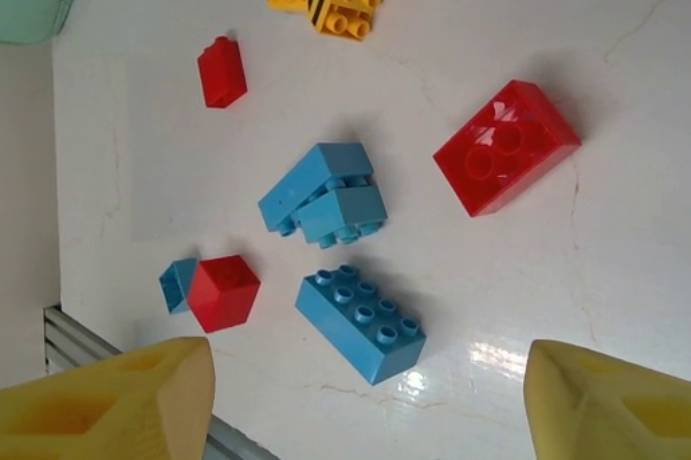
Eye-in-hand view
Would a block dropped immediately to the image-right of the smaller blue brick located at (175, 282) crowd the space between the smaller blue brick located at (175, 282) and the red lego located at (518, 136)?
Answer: yes
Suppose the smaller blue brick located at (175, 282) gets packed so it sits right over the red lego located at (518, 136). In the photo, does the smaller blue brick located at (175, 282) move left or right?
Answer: right
